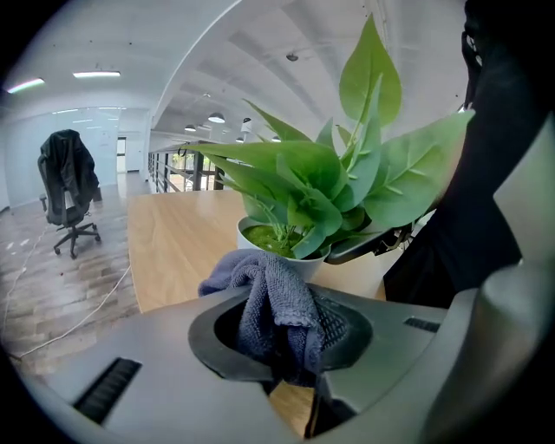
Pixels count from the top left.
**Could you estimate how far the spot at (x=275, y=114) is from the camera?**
Looking through the camera, the spot at (x=275, y=114) is about 4.91 m away.

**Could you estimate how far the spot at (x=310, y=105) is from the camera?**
Looking through the camera, the spot at (x=310, y=105) is about 3.87 m away.

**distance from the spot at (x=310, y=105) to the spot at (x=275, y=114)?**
The spot at (x=275, y=114) lies at a distance from the spot at (x=310, y=105) of about 1.74 m.

